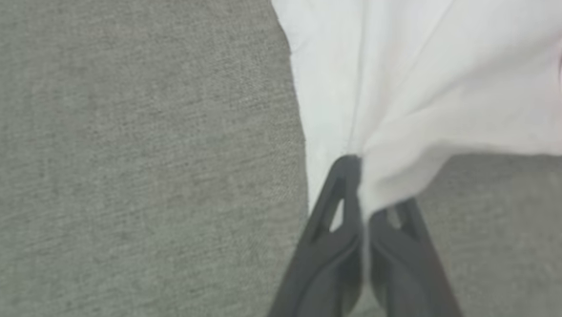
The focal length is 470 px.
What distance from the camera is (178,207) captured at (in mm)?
163

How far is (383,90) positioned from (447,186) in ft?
0.131

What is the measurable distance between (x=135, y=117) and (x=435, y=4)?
11.2cm

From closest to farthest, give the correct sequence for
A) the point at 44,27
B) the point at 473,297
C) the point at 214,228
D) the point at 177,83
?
the point at 473,297
the point at 214,228
the point at 177,83
the point at 44,27

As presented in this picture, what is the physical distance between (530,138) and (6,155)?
0.582ft

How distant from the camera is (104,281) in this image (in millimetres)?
160

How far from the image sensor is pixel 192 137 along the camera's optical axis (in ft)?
0.558

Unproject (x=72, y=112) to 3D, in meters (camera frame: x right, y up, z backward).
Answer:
(-0.072, 0.017, -0.183)

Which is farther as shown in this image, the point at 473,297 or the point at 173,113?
the point at 173,113

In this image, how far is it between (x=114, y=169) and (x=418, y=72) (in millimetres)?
106

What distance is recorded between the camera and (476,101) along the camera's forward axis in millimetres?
134

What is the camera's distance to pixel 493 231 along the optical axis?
14.1cm

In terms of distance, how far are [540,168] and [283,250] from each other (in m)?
0.089

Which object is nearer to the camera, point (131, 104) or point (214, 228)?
point (214, 228)

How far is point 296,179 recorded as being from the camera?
6.23 inches

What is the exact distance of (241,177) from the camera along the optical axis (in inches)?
6.38

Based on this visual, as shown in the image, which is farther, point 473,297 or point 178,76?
point 178,76

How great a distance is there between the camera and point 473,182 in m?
0.146

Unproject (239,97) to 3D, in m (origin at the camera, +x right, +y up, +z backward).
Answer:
(-0.014, 0.022, -0.172)

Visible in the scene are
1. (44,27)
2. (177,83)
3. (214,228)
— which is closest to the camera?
(214,228)

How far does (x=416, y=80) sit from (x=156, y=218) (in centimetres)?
9.4

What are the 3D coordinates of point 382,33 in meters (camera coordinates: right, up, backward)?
(0.032, 0.040, -0.145)

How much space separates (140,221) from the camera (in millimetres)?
164
